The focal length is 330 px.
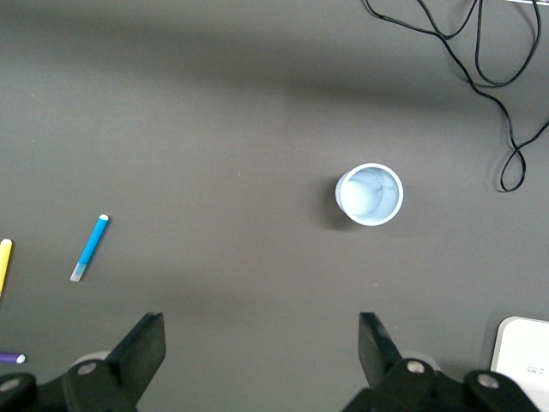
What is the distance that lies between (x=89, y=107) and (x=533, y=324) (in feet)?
2.811

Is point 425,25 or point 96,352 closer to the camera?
point 425,25

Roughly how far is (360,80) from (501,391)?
1.790 feet

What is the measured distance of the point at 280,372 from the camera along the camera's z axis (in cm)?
59.5

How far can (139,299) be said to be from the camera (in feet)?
1.955

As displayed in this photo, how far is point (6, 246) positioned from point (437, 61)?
825 mm

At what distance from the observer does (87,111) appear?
0.579m

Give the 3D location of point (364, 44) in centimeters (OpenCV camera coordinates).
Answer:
(14.7, -27.5, 55.7)

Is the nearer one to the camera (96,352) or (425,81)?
(425,81)

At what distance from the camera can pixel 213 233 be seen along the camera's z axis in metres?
0.584

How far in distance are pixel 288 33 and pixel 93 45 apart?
34.0 cm

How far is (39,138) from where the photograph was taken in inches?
23.03

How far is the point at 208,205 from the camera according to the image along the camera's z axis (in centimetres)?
58.1

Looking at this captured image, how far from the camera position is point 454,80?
555mm

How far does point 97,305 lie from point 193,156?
32.4 cm

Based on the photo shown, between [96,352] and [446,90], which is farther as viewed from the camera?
[96,352]

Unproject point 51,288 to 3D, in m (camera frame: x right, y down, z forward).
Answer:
(-0.411, 0.149, 0.601)

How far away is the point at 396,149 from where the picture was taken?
565mm

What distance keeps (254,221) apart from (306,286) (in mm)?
146

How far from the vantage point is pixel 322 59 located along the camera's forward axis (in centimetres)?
56.1

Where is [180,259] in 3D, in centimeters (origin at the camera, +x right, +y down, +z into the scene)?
(-17.1, 9.3, 58.9)
